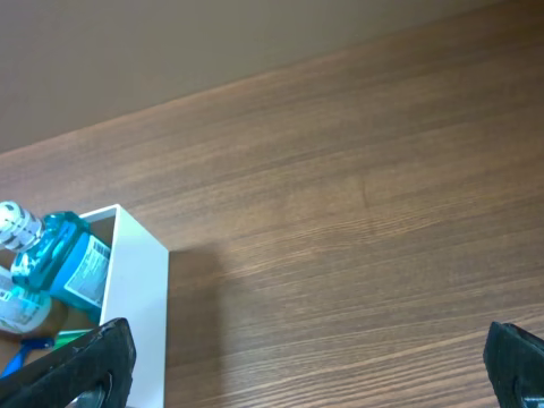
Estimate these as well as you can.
Is the bottle @ column 58, row 268 to your left, gripper-wise? Return a boolean.

True

How far does the TCP still need to travel forward to reach the level of the bottle @ column 58, row 268, in cm?

19.9

